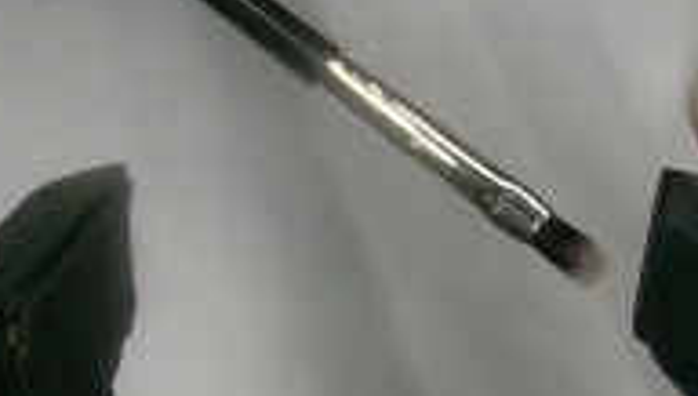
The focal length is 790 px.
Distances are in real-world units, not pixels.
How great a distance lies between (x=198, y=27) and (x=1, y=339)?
19.0 centimetres

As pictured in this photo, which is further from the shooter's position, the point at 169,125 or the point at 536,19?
the point at 536,19

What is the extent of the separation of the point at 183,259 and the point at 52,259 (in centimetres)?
15.1

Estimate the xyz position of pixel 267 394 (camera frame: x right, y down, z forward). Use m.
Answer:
(-0.022, 0.053, 0.214)

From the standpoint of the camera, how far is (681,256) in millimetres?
91

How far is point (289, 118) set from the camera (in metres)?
0.24

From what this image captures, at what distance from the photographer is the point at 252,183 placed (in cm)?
22.9

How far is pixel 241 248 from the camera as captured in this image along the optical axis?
0.735 ft

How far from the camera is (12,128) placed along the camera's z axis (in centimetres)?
22.7

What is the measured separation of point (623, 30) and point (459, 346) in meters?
0.11

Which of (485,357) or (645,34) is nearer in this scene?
(485,357)

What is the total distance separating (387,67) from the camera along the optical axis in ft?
0.80

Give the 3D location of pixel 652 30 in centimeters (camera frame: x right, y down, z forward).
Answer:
(9.6, -5.3, 25.5)

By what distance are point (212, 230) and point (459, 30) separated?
0.10 metres

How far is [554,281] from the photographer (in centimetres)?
23.0

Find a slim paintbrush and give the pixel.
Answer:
[365, 89]

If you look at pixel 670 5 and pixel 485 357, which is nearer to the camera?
pixel 485 357

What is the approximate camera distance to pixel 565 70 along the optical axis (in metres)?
0.25
